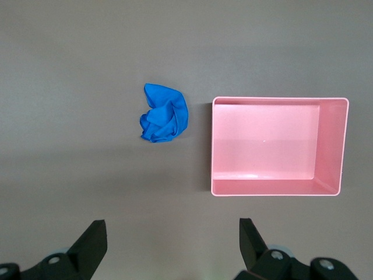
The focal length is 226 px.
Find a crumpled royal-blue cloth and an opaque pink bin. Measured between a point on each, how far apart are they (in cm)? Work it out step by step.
Crumpled royal-blue cloth: pixel (165, 113), depth: about 59.4 cm
Opaque pink bin: pixel (330, 145), depth: about 59.0 cm
Offset in the image plane: about 44.3 cm
Depth offset = 59.4 - 59.0 = 0.4 cm
Straight-line distance = sqrt(offset in the image plane^2 + depth offset^2) = sqrt(44.3^2 + 0.4^2) = 44.3 cm
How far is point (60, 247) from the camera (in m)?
0.69
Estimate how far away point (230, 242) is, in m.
0.68
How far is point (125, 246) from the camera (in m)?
0.69
